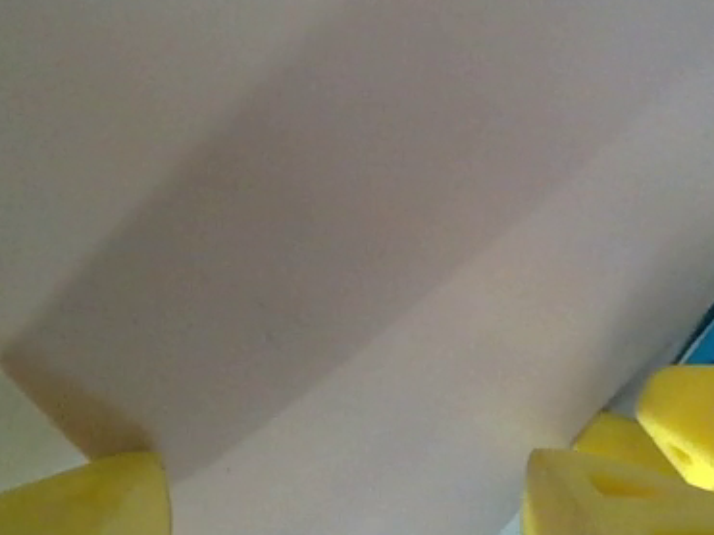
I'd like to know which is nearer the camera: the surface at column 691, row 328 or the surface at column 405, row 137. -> surface at column 405, row 137
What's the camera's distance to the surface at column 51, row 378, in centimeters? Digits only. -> 8.4
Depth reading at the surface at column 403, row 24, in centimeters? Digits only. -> 9.4
